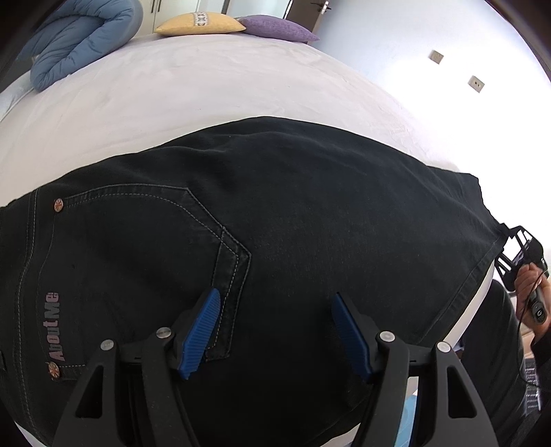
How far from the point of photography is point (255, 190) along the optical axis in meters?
0.147

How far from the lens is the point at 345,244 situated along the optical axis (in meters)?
0.142

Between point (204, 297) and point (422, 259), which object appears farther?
point (422, 259)

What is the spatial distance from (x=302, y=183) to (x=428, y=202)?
0.524ft

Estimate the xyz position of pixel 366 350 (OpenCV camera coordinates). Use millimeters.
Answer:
(35, 43, 65)

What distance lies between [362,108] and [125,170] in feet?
1.459

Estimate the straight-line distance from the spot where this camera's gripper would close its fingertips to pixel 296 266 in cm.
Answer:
2.1

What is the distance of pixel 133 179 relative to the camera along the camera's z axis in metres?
0.133

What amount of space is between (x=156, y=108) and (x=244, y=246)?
0.240 m

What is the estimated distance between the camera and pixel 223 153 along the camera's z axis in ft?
0.508

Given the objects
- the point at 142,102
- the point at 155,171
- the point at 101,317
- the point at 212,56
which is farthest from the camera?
the point at 212,56

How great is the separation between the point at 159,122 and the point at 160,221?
0.160 m

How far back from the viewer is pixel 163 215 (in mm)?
127

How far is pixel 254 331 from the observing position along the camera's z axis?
10.9cm

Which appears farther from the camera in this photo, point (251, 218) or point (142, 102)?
point (142, 102)

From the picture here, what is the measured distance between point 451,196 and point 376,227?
0.644ft

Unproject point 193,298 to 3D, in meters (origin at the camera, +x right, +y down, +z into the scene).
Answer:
(-0.046, 0.037, 0.111)

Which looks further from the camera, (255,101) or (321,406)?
(255,101)

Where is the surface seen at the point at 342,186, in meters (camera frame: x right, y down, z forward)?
(0.057, -0.040, 0.167)

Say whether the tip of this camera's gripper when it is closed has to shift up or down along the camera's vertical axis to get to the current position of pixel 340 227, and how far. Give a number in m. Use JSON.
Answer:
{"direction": "up", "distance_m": 0.040}

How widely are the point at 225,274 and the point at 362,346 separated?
83 mm

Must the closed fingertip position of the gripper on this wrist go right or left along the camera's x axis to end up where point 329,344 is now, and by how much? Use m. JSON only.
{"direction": "right", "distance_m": 0.033}

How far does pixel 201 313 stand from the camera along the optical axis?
85 mm

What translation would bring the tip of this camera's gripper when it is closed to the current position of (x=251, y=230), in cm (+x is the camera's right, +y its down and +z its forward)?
(-1.4, -3.7, 0.3)

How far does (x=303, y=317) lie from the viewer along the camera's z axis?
0.382 ft

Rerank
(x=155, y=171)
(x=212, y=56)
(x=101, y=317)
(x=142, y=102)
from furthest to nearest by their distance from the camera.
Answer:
1. (x=212, y=56)
2. (x=142, y=102)
3. (x=155, y=171)
4. (x=101, y=317)

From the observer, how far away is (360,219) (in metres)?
0.155
